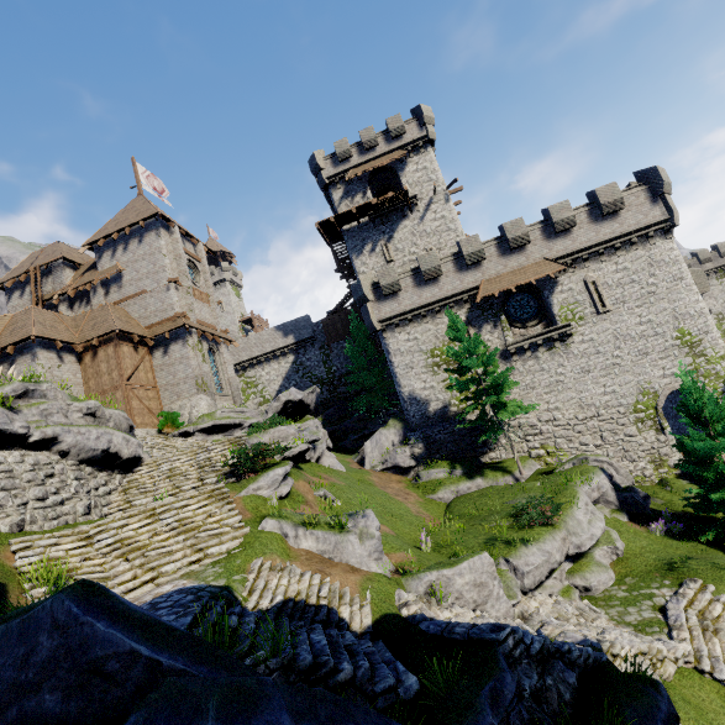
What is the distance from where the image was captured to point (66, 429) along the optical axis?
13.6 metres

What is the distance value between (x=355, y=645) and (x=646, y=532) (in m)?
16.5

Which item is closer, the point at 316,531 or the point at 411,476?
the point at 316,531

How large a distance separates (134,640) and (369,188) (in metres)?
38.3

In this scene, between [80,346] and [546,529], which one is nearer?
[546,529]

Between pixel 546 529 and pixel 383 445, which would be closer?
pixel 546 529

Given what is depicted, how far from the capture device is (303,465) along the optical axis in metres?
20.4

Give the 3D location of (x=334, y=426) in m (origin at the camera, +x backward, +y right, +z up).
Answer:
(-37.90, -2.75, -6.20)

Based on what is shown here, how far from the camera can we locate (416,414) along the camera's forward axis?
27364mm

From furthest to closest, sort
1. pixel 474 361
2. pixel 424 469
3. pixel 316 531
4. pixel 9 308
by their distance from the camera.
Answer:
pixel 9 308, pixel 424 469, pixel 474 361, pixel 316 531

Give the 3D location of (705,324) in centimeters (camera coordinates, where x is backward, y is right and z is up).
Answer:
(-2483, 2101, 233)

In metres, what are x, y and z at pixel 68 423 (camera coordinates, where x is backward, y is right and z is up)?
(-14.42, -10.97, -2.26)

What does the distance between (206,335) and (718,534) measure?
31522 millimetres

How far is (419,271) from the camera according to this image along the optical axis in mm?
28190

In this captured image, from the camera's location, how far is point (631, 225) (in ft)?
85.4

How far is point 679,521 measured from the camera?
737 inches

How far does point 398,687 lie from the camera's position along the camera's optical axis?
6.19 meters

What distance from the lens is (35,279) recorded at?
31.2m

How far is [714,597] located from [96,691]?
17492mm

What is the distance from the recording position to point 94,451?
14421 millimetres

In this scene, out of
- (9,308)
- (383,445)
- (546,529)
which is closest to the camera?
(546,529)

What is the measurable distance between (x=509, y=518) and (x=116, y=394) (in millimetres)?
23706

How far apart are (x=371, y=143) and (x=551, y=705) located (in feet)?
127
